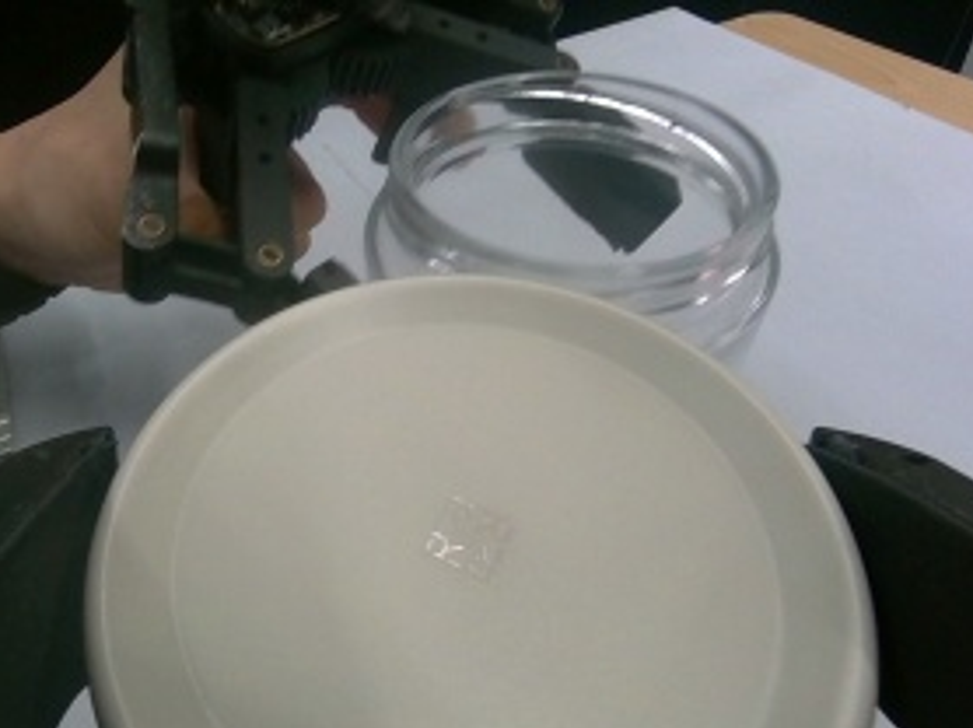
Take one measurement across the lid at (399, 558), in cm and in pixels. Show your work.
Real size ≈ 7.6 cm
Opposite edges: (92, 558), (852, 558)
Apparent size = 852 − 92 = 760 px
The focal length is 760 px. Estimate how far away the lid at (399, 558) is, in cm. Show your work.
Depth = focal length × real size ÷ apparent size = 760 × 7.6 ÷ 760 = 7.6 cm
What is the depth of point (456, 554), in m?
0.079
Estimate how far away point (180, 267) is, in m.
0.148
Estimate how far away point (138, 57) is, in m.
0.151
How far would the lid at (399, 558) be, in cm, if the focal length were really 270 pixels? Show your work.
Depth = focal length × real size ÷ apparent size = 270 × 7.6 ÷ 760 = 2.7 cm
